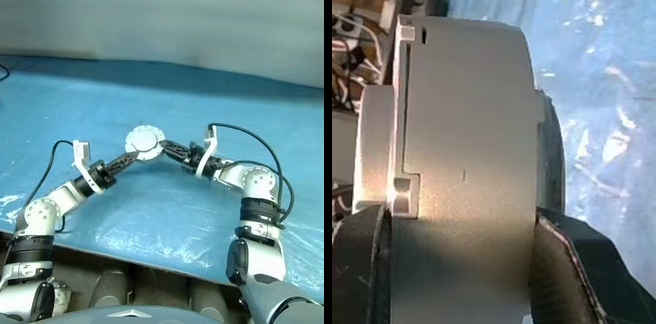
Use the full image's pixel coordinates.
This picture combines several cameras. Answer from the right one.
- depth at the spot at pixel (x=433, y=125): 9.8 cm.
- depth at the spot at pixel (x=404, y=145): 9.6 cm.
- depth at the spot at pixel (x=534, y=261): 9.5 cm.
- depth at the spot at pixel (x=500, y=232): 9.6 cm.
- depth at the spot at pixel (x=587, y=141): 24.4 cm.
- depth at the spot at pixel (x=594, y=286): 7.4 cm.
